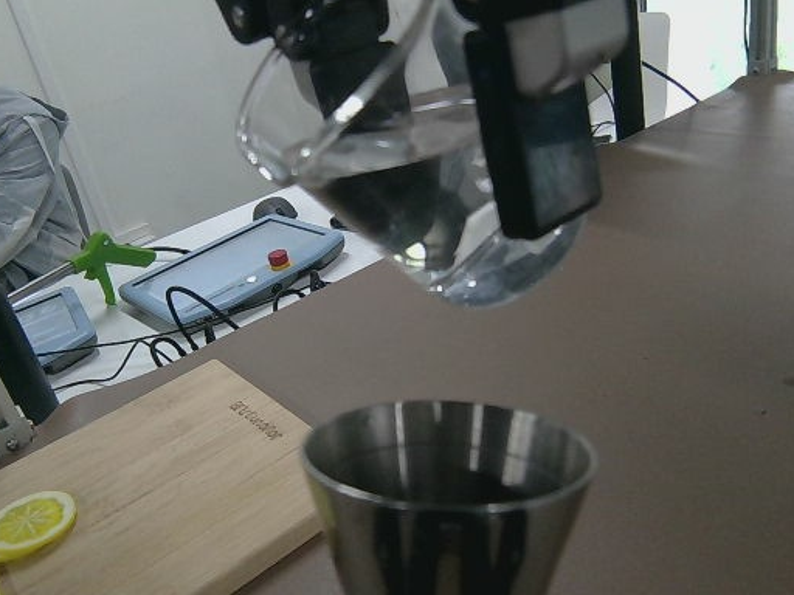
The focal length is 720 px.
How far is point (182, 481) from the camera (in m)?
0.49
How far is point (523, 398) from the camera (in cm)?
52.8
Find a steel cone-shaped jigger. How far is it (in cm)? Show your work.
Location: (427, 584)
Opposite edges: (329, 541), (563, 541)
Span in the image = 563 − 329 = 234 px
Real span ≈ 3.6 cm
Depth = focal length × real span / span in the image = 720 × 3.6 / 234 = 11.1 cm
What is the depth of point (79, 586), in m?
0.42
